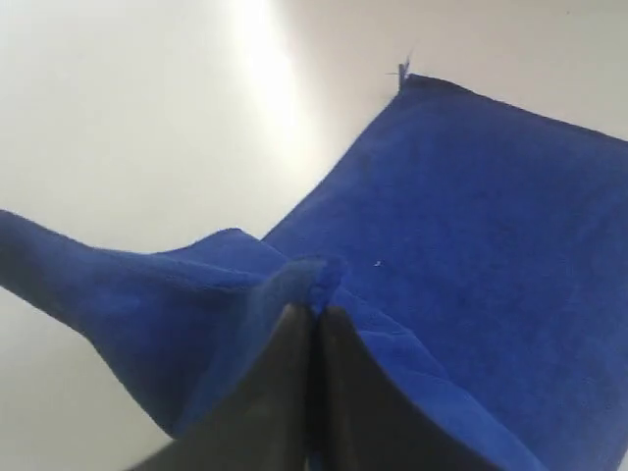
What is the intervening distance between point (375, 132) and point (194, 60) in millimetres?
214

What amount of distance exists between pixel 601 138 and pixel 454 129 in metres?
0.113

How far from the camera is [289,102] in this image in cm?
49.9

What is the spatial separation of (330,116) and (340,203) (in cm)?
11.5

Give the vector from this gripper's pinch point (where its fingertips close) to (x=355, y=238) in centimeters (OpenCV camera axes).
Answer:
(3.4, -1.4, 25.9)

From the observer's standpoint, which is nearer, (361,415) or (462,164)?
(361,415)

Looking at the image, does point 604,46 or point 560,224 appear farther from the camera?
point 604,46

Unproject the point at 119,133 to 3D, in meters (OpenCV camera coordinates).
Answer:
(-0.188, -0.079, 0.473)

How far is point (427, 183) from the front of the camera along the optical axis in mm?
398

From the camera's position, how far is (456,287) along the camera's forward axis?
34.1 centimetres

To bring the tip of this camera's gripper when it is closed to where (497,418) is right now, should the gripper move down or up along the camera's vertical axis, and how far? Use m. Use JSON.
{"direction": "down", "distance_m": 0.087}

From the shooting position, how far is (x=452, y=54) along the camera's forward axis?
496 millimetres

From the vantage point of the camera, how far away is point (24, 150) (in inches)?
18.58

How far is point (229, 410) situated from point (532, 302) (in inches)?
11.84

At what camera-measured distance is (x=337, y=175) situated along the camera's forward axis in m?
0.428

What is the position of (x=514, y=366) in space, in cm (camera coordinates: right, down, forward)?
(12.5, 9.4, 30.4)

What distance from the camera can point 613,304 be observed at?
0.316 meters

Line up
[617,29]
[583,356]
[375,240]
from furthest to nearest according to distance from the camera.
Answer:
[617,29] → [375,240] → [583,356]

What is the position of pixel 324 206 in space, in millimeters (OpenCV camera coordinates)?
(9, -8, 408)

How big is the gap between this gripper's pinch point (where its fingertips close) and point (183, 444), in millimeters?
60

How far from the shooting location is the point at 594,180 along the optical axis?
37.3cm

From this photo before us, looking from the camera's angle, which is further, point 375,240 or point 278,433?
point 375,240

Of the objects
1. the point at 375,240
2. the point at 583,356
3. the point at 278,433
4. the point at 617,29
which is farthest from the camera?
the point at 617,29

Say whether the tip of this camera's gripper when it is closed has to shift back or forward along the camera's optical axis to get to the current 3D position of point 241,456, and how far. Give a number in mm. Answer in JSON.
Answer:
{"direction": "back", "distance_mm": 60}

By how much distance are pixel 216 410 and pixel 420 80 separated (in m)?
0.451

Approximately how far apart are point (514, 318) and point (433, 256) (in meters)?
0.069

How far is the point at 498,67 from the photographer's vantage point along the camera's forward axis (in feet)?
1.545
